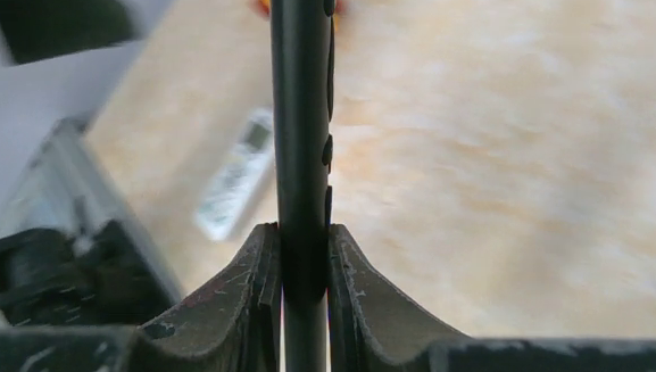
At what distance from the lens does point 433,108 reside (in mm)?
397

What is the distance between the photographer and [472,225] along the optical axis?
0.36 m

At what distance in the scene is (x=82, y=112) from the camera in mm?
684

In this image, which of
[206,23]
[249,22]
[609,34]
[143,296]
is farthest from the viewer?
[206,23]

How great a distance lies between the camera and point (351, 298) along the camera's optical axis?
89 millimetres

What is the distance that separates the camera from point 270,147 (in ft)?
1.47

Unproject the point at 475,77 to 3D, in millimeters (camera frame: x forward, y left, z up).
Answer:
(384, -116, 85)

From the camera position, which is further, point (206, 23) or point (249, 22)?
point (206, 23)

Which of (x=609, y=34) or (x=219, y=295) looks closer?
(x=219, y=295)

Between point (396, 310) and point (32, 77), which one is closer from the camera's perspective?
point (396, 310)

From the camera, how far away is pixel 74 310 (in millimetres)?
414

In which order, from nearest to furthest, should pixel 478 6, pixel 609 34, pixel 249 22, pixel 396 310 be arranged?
pixel 396 310 < pixel 609 34 < pixel 478 6 < pixel 249 22

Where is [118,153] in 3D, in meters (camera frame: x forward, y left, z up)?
(0.594, 0.256, 0.041)

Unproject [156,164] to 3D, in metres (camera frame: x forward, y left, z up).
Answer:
(0.553, 0.195, 0.025)

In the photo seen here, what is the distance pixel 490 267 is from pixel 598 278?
67mm

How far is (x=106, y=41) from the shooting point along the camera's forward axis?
182mm

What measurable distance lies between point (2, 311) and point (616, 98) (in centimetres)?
47.3

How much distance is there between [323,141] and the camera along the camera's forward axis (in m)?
0.12

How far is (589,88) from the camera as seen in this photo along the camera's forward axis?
0.34m

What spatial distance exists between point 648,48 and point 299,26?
32.1cm

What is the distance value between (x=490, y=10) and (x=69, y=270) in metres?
0.41

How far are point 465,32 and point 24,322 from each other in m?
0.43
